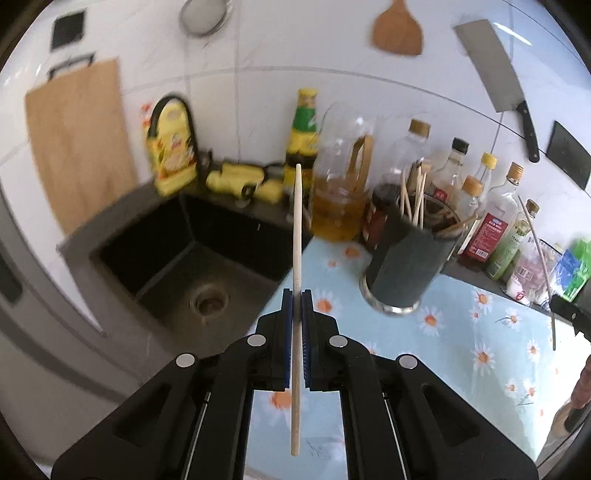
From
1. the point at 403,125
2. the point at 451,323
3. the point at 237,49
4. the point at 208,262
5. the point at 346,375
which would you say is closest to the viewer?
the point at 346,375

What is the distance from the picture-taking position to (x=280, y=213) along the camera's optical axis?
1.676ft

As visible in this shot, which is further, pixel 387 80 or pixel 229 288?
pixel 229 288

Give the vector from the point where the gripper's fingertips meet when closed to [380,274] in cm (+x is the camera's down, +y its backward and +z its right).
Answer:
(1.6, -18.2, 12.4)

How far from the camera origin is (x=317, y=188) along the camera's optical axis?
1.307 feet

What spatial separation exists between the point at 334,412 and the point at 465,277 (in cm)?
38.2

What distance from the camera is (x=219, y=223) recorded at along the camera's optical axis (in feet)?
1.881

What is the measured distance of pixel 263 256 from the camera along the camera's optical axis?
559mm

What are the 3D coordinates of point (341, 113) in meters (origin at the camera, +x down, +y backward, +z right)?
(-0.261, -0.411, 0.095)

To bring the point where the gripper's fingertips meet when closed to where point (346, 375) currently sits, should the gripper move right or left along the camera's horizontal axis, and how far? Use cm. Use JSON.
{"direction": "right", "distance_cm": 1.7}

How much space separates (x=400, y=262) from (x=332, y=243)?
0.183 m

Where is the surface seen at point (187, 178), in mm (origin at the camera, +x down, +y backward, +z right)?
(-177, -585, -310)

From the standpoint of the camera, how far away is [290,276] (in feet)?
1.227

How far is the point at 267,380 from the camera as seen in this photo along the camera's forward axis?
0.063 meters

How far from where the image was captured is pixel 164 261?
58.8cm

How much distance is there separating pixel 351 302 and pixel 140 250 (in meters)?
0.531

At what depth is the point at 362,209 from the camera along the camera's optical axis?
412mm

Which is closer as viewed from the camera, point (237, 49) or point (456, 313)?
point (456, 313)

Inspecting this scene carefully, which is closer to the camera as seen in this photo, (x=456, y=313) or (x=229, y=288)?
(x=456, y=313)

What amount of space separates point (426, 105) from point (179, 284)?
0.729 meters

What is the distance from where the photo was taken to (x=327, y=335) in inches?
3.32

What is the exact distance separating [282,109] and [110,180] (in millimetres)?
455

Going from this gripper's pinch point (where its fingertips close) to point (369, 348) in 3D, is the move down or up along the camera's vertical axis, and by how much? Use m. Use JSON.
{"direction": "down", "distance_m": 0.118}

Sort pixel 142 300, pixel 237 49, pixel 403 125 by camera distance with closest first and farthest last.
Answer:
1. pixel 403 125
2. pixel 237 49
3. pixel 142 300

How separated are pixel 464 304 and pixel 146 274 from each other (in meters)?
0.772

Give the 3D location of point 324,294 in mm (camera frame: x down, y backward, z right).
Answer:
(86, -355, 47)

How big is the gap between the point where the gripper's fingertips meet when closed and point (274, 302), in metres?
0.214
